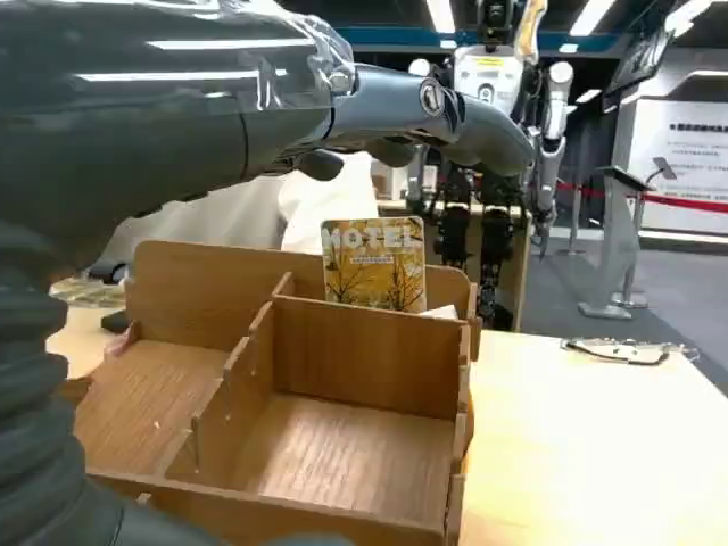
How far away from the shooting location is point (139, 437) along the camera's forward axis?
0.238 m

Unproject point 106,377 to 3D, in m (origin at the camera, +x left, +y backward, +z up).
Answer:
(0.140, -0.276, -0.057)

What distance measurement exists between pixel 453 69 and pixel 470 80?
0.275ft

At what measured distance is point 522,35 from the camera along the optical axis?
1.868 meters

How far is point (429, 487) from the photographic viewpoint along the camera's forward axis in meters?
0.210

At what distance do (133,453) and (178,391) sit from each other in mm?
41

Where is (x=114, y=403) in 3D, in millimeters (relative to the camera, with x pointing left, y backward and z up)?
(127, -258, -67)

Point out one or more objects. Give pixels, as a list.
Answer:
- card (374, 264)
- box wall (366, 352)

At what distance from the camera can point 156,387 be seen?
0.880ft

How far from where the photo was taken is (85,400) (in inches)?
10.29

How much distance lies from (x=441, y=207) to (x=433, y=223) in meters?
0.082

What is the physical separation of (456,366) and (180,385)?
147mm

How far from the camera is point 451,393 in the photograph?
0.241 meters

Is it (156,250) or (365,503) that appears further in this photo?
(156,250)

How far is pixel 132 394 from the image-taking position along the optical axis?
0.264 metres

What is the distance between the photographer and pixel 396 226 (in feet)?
0.840
